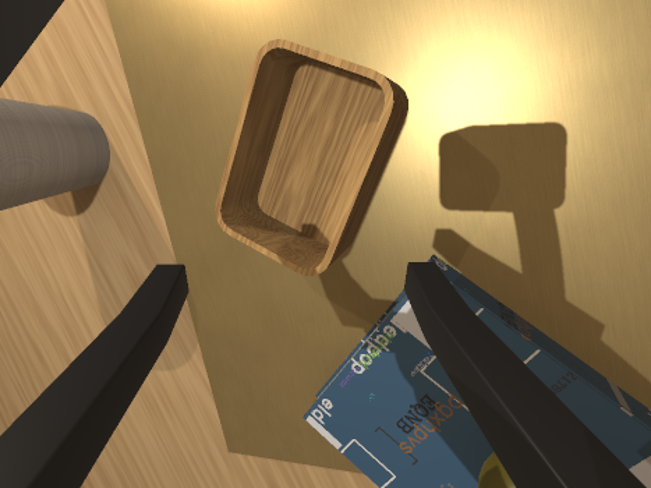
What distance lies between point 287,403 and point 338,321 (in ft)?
0.281

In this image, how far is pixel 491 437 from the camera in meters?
0.082

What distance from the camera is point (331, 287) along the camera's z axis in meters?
0.248

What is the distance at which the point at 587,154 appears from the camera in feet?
0.586

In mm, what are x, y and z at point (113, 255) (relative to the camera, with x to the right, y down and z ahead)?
(-189, 10, 319)

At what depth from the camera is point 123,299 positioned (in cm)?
32.9

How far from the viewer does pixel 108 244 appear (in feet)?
1.043

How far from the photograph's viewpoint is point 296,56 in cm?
19.1

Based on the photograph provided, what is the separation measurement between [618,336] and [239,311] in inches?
8.98

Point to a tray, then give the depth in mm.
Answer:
[307,154], 224 mm

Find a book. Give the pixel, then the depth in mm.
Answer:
(446, 449), 225 mm

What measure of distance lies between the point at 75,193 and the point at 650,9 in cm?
40.0

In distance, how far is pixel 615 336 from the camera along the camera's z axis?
0.198m

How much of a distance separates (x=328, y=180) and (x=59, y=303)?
0.324 m

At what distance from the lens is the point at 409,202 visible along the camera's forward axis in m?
0.214

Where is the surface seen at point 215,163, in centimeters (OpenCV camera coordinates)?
(-7.9, -5.8, 25.3)
